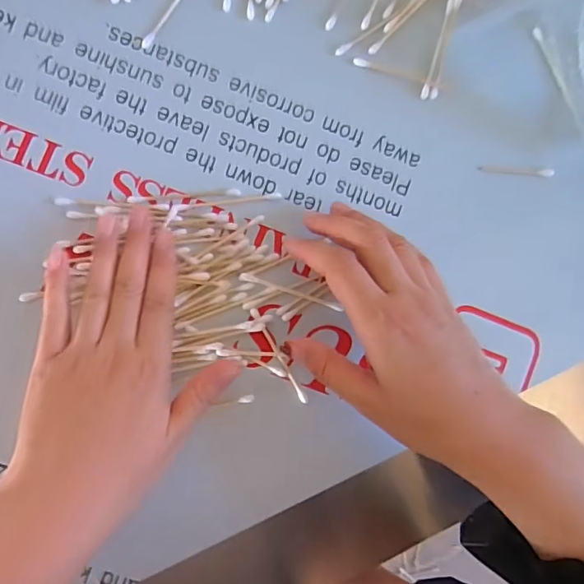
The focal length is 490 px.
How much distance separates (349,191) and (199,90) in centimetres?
12.1

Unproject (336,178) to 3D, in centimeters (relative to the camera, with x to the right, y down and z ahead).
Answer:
(3.0, -7.7, 33.6)

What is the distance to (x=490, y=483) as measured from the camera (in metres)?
0.251

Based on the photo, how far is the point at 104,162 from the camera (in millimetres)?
321

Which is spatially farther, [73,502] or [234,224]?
[234,224]

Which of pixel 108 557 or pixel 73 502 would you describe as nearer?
pixel 73 502

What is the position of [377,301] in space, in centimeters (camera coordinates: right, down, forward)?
(4.6, 0.5, 26.4)

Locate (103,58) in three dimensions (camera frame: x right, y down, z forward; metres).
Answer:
(-0.124, -0.153, 0.323)

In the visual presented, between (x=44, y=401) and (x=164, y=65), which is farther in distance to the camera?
(x=164, y=65)

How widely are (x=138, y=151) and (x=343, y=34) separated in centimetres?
16.0

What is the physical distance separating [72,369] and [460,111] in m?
0.300

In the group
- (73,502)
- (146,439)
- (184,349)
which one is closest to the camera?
(73,502)

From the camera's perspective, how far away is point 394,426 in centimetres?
26.0

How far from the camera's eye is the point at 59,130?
0.319m

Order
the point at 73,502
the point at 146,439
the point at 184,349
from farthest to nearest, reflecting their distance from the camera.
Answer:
1. the point at 184,349
2. the point at 146,439
3. the point at 73,502

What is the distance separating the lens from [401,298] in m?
0.269

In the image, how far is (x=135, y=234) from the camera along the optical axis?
30.3cm

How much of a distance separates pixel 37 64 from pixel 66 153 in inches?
2.36

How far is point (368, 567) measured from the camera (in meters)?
0.346

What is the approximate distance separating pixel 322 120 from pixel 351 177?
4.3 centimetres

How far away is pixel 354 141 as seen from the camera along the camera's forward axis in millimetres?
338

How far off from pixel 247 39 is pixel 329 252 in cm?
16.5

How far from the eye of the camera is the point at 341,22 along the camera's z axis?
337 millimetres
